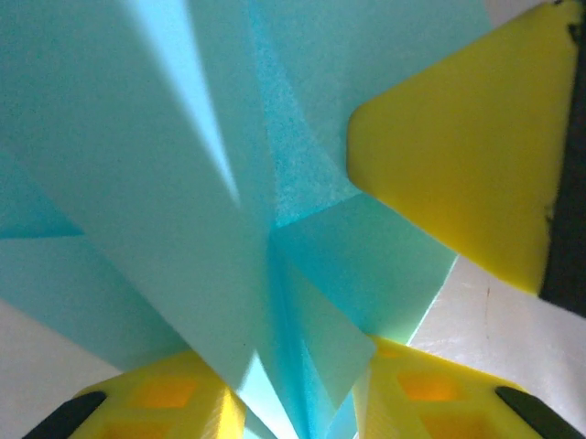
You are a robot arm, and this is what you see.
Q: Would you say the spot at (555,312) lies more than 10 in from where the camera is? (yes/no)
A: no
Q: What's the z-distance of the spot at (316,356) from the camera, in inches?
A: 3.3 in
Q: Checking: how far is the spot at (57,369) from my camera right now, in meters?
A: 0.083 m
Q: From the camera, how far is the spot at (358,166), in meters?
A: 0.070 m
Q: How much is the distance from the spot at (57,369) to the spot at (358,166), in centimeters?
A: 8.2 cm
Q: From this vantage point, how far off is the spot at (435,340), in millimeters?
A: 145 mm
